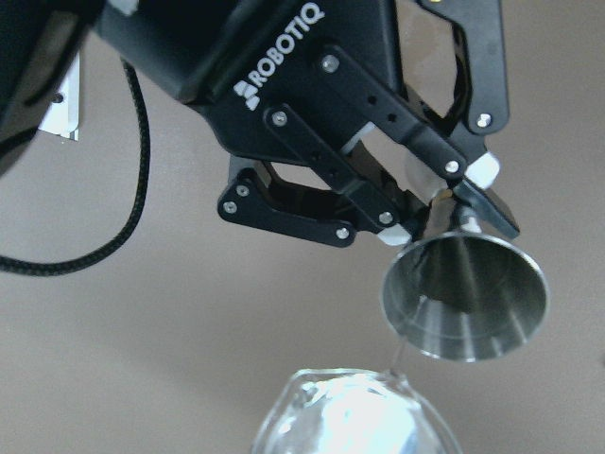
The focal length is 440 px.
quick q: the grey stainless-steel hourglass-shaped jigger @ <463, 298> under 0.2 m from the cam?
yes
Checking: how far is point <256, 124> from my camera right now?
15.8 cm
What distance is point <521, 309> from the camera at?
13.4 cm
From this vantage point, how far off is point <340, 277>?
41.9 cm
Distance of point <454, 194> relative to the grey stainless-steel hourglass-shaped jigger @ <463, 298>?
4.1 cm
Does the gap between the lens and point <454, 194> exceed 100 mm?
yes
